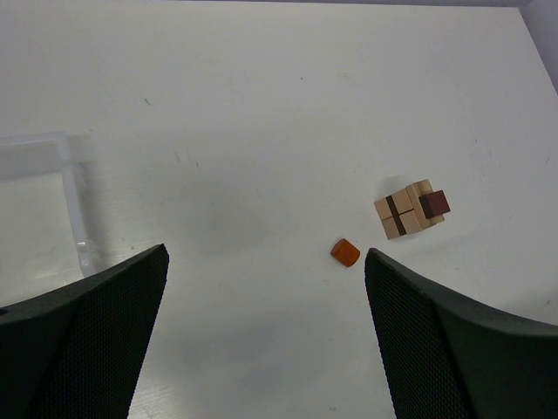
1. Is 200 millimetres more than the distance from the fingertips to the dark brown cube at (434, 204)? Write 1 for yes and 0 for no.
0
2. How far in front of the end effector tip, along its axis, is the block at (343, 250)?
17.5 centimetres
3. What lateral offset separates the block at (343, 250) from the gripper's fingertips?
right: 9.4 centimetres
